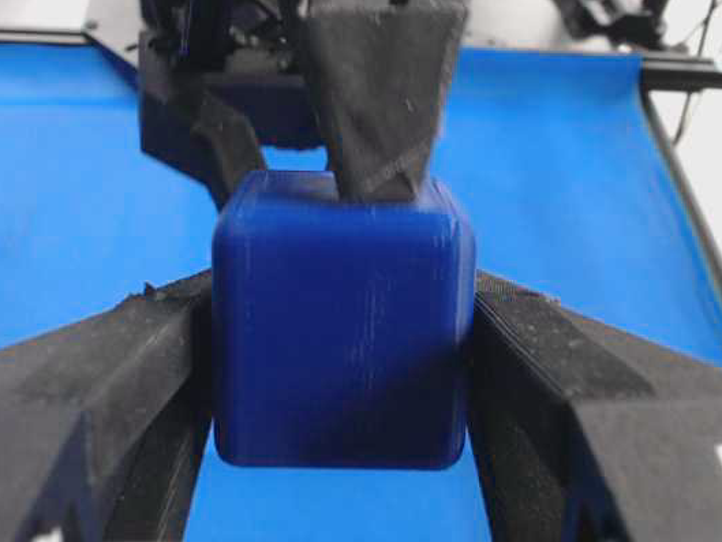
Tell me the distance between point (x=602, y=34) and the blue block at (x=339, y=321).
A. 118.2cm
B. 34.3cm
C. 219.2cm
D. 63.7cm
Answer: D
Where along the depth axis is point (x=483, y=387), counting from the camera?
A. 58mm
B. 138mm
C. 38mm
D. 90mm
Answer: B
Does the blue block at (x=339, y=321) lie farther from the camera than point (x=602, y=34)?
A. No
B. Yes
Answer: A
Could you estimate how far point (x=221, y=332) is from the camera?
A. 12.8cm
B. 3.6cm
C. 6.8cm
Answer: A
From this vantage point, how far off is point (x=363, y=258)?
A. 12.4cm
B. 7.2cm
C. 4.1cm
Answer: A
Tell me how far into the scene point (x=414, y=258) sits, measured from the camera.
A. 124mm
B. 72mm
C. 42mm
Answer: A
